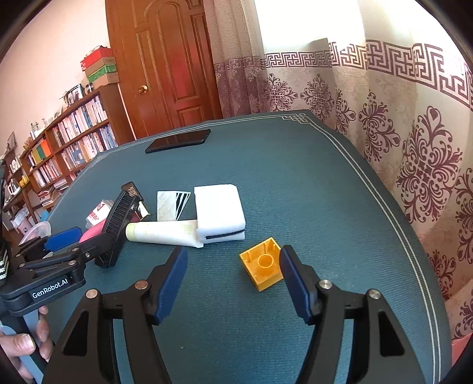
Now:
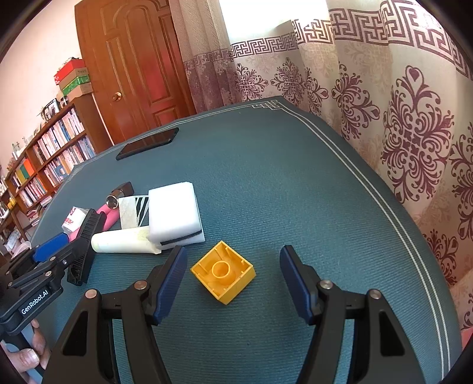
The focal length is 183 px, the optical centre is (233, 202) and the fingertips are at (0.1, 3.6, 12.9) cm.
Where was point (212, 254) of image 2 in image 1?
[259, 247]
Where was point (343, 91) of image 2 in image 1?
[370, 117]
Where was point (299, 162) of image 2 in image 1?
[327, 177]
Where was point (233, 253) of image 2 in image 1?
[277, 249]
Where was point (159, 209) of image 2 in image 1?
[206, 206]
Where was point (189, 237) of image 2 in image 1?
[232, 234]
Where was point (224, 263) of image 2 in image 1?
[269, 256]
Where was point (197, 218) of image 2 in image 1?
[242, 218]
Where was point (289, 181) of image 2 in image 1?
[318, 193]
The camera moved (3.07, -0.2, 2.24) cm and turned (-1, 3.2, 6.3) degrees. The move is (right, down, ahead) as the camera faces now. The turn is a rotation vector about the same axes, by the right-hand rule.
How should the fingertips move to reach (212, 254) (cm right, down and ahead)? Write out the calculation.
Same point in image 1: (259, 247)
Lens distortion: small
Corrected for the turn = (259, 247) rotated by (1, -3.2, -6.3) degrees = (253, 241)
Disparity in x = 253 − 212 = 41 px
Pixels from centre = 253 − 233 = 20 px
Depth = (focal length × move right − pixels from centre × move ahead) ÷ disparity = (183 × 3.07 − 20 × 2.24) ÷ 41 = (561.81 − 44.8) ÷ 41 = 517.01 ÷ 41 = 12.6 cm
Right of the camera ≈ -1.5 cm
Down from the camera ≈ 3.8 cm
Offset = (right, down, depth) − fingertips = (-1.5, 3.8, 12.6) − (0.1, 3.6, 12.9) = (-1.6, 0.2, -0.3) cm
Would the fingertips close on that exact spot? yes
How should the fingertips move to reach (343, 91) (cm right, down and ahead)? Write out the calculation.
Same point in image 1: (370, 117)
Lens distortion: too large to triangulate
Depth ≈ 18.5 cm
Right of the camera ≈ 15.5 cm
Down from the camera ≈ -15.5 cm
Offset = (right, down, depth) − fingertips = (15.5, -15.5, 18.5) − (0.1, 3.6, 12.9) = (15.4, -19.1, 5.6) cm
Would the fingertips close on that exact spot? no
